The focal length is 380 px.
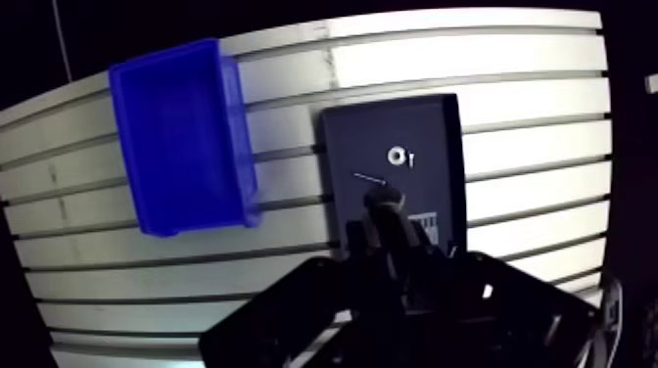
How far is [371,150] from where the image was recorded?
0.355m

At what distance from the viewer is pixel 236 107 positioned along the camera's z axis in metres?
0.317

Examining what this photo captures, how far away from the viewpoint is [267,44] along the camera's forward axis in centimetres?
34.0

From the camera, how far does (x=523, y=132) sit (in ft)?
1.149

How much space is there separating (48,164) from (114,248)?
0.134 meters

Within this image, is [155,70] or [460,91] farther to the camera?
[460,91]

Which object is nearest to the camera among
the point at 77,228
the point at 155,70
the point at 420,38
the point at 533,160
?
the point at 155,70

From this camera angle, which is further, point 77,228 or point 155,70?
point 77,228

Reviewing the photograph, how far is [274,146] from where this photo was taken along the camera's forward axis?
0.363m

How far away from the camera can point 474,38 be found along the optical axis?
1.083 feet

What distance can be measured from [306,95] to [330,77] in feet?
0.095

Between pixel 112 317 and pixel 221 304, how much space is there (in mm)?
163

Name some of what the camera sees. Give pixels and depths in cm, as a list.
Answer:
- slotted table [534, 107]: 34.3 cm
- black tray [436, 117]: 34.6 cm

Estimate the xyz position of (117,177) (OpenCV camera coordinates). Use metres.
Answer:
(-0.218, -0.011, 0.374)

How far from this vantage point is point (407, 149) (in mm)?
353

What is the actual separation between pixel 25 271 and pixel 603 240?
31.13 inches

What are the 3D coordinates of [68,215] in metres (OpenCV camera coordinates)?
(-0.302, 0.034, 0.387)

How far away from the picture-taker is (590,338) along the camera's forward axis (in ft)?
0.299
